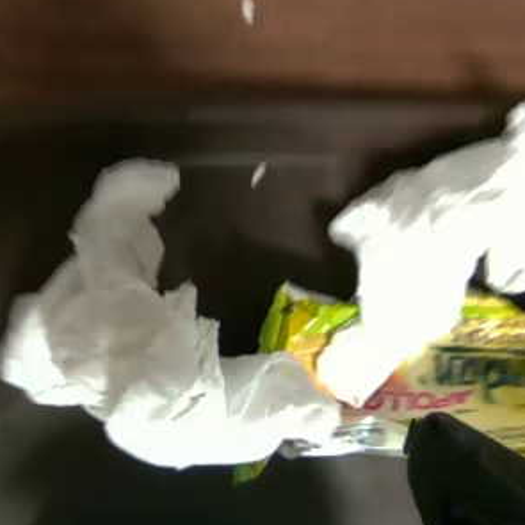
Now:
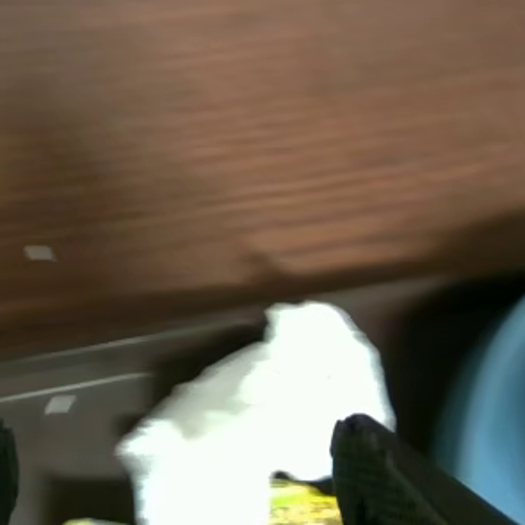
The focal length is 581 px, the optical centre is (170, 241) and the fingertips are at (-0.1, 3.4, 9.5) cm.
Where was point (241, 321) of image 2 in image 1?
[460, 120]
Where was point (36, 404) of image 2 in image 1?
[238, 169]
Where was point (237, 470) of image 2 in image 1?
[455, 265]
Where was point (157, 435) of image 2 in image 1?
[374, 217]
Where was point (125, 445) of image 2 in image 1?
[335, 223]
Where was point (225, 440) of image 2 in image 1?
[456, 230]
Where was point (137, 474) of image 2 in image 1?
[357, 251]
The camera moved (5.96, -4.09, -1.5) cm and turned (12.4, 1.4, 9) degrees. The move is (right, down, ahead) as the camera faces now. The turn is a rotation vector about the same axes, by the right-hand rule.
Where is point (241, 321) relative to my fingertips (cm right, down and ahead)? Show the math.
Match in image 1: (460, 120)
Lens distortion: small
Corrected for the turn = (460, 120) rotated by (-12.4, -1.4, -9) degrees = (423, 207)
Parallax in x = 423 - 241 = 182 px
Pixels from centre = 423 - 170 = 253 px
Depth = (focal length · move right - pixels from centre · move ahead) / parallax = (581 · 5.96 - 253 · (-1.5)) / 182 = (3462.76 - (-379.5)) / 182 = 3842.26 / 182 = 21.1 cm
Right of the camera = (x - centre x) · depth / focal length = (241 - 170) · 21.1 / 581 = 2.6 cm
Down from the camera = (y - centre y) · depth / focal length = (321 - 241) · 21.1 / 581 = 2.9 cm
From the fingertips = (right, down, depth) - fingertips = (2.6, 2.9, 21.1) - (-0.1, 3.4, 9.5) = (2.7, -0.5, 11.6) cm
Between the fingers? no
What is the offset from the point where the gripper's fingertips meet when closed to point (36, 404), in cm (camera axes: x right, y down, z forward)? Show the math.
Match in image 1: (238, 169)
Lens distortion: small
Corrected for the turn = (238, 169) rotated by (-12.4, -1.4, -9) degrees = (221, 286)
Parallax in x = 221 - 36 = 185 px
Pixels from centre = 221 - 170 = 51 px
Depth = (focal length · move right - pixels from centre · move ahead) / parallax = (581 · 5.96 - 51 · (-1.5)) / 185 = (3462.76 - (-76.5)) / 185 = 3539.26 / 185 = 19.1 cm
Right of the camera = (x - centre x) · depth / focal length = (36 - 170) · 19.1 / 581 = -4.4 cm
Down from the camera = (y - centre y) · depth / focal length = (404 - 241) · 19.1 / 581 = 5.4 cm
From the fingertips = (right, down, depth) - fingertips = (-4.4, 5.4, 19.1) - (-0.1, 3.4, 9.5) = (-4.3, 2.0, 9.6) cm
Between the fingers? no
